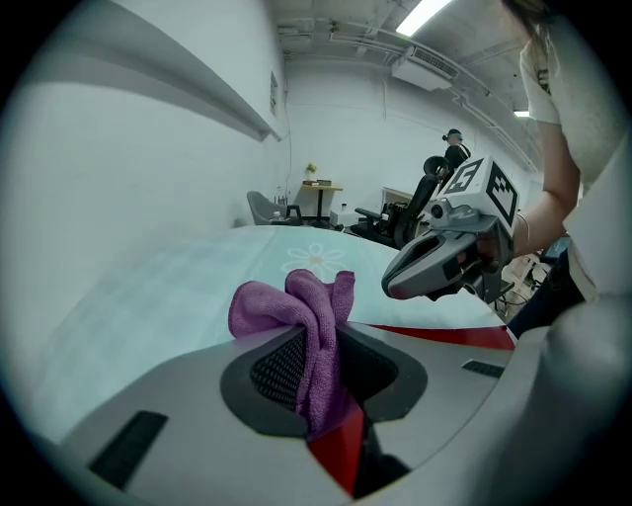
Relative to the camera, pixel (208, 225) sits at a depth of 0.776 m.
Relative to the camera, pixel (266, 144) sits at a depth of 1.673 m.
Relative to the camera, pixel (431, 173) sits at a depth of 0.790 m.
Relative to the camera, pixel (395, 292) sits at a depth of 0.139 m.
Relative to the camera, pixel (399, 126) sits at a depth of 1.983 m.
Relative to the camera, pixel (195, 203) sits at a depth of 0.634 m.
